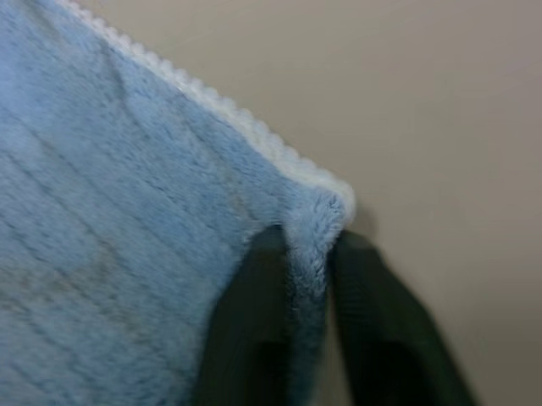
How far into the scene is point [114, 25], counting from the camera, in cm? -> 12.9 cm
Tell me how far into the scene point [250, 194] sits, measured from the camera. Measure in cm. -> 9.3 cm
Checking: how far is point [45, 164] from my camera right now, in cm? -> 9.4 cm
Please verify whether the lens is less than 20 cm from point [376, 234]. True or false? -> true
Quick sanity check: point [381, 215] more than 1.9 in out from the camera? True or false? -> true
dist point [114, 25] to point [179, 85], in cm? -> 5.1 cm
